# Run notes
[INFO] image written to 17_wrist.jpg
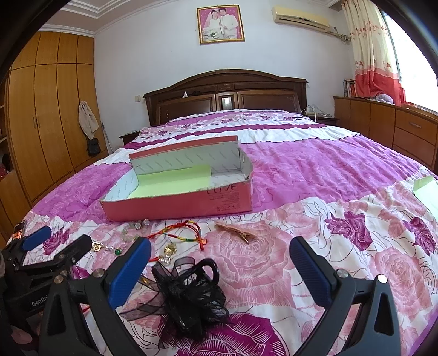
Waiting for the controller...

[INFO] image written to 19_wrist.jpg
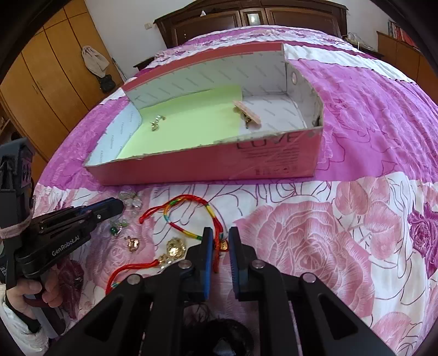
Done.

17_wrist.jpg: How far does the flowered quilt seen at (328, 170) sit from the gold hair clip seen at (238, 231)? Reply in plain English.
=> In the real scene, the gold hair clip seen at (238, 231) and the flowered quilt seen at (328, 170) are separated by 28.9 centimeters, point to point.
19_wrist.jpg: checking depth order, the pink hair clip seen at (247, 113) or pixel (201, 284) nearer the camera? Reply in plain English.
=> Between the pink hair clip seen at (247, 113) and pixel (201, 284), the one that comes first in depth is pixel (201, 284).
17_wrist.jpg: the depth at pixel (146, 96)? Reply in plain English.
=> Pixel (146, 96) appears at a camera distance of 177.3 centimeters.
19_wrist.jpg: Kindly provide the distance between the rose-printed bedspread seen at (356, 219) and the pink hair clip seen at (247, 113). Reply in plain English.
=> Going straight from the rose-printed bedspread seen at (356, 219) to the pink hair clip seen at (247, 113) covers 15.5 centimeters.
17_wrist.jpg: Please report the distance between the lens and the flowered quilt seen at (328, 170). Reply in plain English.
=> From where the picture was taken, the flowered quilt seen at (328, 170) is about 34.1 centimeters away.
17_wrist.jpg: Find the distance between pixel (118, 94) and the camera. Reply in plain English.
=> From the look of it, pixel (118, 94) is 175.5 centimeters from the camera.
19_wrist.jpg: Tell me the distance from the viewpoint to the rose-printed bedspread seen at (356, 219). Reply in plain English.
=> From the look of it, the rose-printed bedspread seen at (356, 219) is 9.4 centimeters from the camera.
